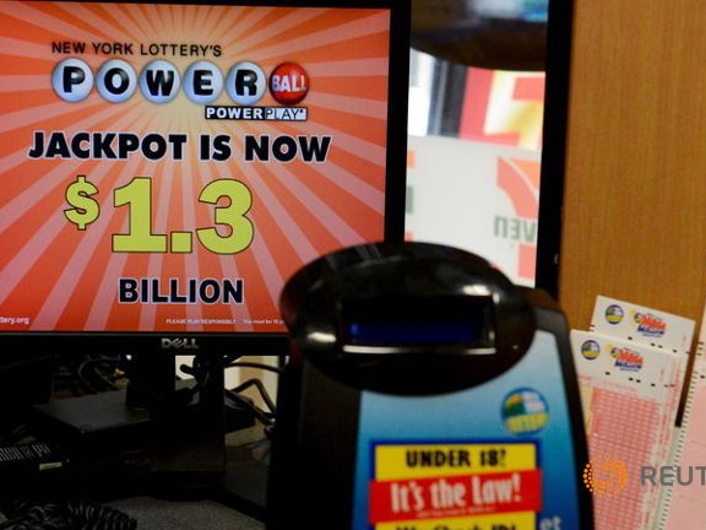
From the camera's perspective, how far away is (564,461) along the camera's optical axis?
1.64 ft

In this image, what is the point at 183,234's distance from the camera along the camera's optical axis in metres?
1.01

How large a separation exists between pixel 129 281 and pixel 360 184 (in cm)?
27

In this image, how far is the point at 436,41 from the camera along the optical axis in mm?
2433

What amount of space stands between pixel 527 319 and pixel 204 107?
0.59 metres

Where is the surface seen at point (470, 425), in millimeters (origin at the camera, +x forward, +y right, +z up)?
(484, 60, -81)

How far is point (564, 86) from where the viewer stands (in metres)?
0.88

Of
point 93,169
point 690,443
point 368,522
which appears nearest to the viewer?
point 368,522

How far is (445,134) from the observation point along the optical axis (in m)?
3.70

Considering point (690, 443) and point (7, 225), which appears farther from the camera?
point (7, 225)

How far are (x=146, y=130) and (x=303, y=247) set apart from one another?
207 millimetres

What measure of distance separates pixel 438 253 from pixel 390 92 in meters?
0.51

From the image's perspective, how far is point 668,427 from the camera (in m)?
0.82

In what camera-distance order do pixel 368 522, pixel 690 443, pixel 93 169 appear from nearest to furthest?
1. pixel 368 522
2. pixel 690 443
3. pixel 93 169

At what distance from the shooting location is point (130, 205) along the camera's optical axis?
1.00 m

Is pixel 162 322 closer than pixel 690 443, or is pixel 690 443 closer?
pixel 690 443

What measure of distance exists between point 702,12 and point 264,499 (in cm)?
61

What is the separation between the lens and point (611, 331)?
87cm

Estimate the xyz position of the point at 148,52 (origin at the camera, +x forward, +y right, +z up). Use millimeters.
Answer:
(989, -215, 224)

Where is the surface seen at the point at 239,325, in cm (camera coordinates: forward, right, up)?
(102, -12, -7)

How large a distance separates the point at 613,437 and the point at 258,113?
48 centimetres

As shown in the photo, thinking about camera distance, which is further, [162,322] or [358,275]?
[162,322]

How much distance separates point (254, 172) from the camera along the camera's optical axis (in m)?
1.01
